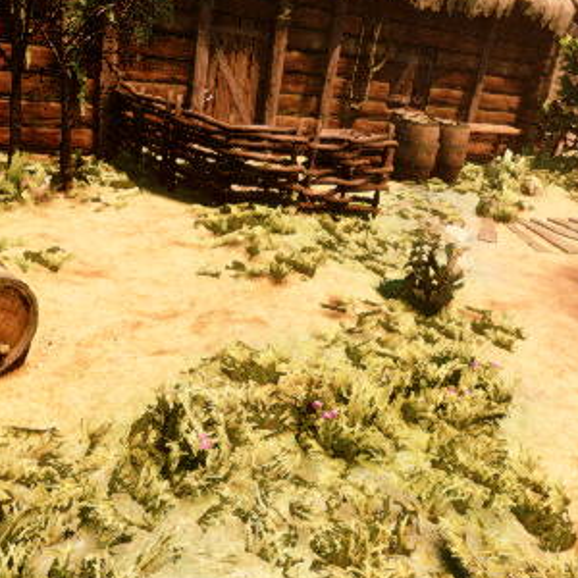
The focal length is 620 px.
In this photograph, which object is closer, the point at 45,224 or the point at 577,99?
the point at 45,224

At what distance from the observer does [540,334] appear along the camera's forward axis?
18.6ft

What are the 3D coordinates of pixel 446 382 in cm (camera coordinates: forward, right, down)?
(401, 101, 59)

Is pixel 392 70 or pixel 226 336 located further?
pixel 392 70

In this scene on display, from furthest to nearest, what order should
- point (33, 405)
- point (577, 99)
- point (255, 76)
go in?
point (577, 99), point (255, 76), point (33, 405)

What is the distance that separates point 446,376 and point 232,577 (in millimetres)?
1981

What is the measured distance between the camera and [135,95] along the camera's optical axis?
797cm

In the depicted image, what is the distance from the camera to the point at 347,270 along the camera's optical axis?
6.21 meters

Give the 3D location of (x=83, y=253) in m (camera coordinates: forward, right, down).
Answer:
(5.80, -1.93, -0.36)

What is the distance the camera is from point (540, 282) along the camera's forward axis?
6.98 metres

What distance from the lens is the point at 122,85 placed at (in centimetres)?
858

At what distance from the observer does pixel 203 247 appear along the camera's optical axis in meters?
6.21

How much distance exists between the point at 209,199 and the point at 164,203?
545mm

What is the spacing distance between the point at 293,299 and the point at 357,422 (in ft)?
7.09

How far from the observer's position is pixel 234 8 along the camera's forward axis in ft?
30.8

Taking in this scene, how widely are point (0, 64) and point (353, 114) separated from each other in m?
6.16

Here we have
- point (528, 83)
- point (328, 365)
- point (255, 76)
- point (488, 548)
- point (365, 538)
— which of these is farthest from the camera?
point (528, 83)

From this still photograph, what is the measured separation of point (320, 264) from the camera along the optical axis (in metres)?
5.67

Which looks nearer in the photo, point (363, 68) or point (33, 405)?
point (33, 405)

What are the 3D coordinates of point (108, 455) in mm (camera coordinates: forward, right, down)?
(3255, -931, 847)

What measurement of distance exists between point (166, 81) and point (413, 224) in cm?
436

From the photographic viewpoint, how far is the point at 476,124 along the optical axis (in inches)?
502

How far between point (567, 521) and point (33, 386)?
3129 millimetres
